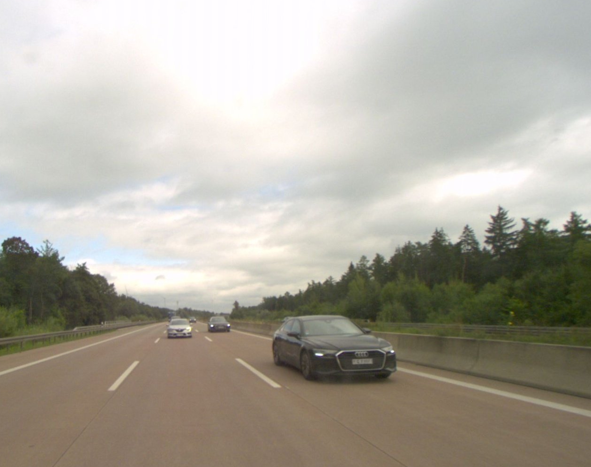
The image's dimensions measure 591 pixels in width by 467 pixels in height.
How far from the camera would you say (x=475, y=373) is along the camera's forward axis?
34.7ft

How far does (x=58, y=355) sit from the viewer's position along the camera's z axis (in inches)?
675

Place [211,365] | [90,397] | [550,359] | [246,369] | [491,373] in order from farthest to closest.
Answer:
[211,365] > [246,369] > [491,373] > [550,359] > [90,397]

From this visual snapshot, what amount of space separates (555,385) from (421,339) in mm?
4462

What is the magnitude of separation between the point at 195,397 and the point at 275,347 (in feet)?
17.4

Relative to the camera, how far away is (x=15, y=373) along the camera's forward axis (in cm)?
1100

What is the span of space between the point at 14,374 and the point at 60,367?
1.80m

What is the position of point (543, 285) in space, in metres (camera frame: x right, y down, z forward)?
(28.54, 7.22, 62.47)

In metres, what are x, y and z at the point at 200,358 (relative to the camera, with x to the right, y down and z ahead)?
(-3.59, 4.63, 15.35)

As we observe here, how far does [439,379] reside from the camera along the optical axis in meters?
10.6

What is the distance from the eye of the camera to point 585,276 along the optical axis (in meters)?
61.4

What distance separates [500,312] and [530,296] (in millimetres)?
3854

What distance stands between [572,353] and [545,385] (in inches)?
28.1

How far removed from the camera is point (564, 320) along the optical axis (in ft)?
179

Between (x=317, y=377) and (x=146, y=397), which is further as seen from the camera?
(x=317, y=377)

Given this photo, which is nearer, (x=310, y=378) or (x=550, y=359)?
(x=550, y=359)

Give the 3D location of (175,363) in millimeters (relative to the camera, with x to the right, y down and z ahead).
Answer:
(-4100, 4374, 13695)

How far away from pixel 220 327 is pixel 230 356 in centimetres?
2780

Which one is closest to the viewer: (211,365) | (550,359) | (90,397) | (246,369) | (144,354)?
(90,397)

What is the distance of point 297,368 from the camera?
12499mm

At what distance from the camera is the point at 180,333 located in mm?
29094

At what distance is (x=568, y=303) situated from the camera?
179 ft
